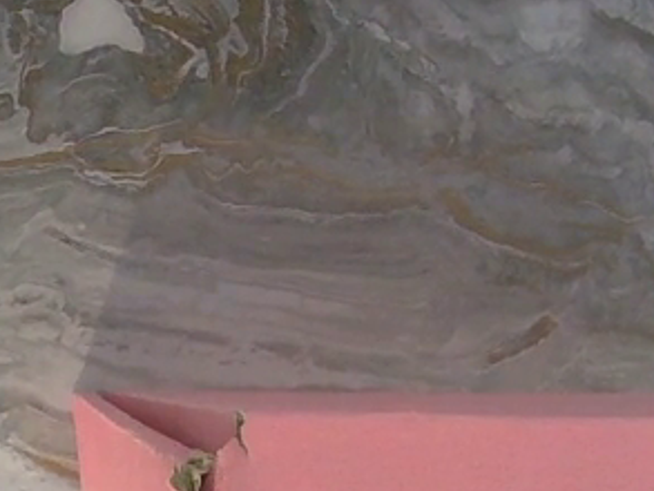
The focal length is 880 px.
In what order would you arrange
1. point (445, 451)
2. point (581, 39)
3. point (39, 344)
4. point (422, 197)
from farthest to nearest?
1. point (581, 39)
2. point (422, 197)
3. point (39, 344)
4. point (445, 451)

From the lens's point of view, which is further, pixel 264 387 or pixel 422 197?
pixel 422 197

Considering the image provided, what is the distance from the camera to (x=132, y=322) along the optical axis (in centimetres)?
22.1

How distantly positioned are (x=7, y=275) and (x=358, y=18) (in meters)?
0.118

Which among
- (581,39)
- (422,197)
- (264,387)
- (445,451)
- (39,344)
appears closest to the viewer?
(445,451)

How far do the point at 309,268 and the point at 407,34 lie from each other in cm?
7.1

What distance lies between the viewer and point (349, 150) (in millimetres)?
246

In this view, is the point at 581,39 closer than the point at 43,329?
No

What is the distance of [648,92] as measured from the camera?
285mm

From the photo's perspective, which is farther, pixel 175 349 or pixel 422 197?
pixel 422 197

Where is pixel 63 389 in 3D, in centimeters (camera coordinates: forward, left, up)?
(21.3, 6.7, -3.6)

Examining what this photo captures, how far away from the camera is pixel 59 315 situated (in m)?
0.214

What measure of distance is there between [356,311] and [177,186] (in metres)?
0.060

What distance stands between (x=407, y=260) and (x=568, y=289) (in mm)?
53

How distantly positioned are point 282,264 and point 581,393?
4.00 inches

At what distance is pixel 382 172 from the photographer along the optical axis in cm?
25.0

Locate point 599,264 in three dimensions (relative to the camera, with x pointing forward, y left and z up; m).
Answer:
(0.276, -0.080, -0.006)

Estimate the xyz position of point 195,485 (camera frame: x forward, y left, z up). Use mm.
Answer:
(100, 15, -28)

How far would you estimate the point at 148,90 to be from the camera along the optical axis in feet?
0.739

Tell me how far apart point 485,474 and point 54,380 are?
13.3 cm

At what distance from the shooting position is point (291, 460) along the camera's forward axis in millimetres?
103

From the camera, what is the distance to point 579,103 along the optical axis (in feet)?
0.903

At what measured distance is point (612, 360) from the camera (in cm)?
27.7
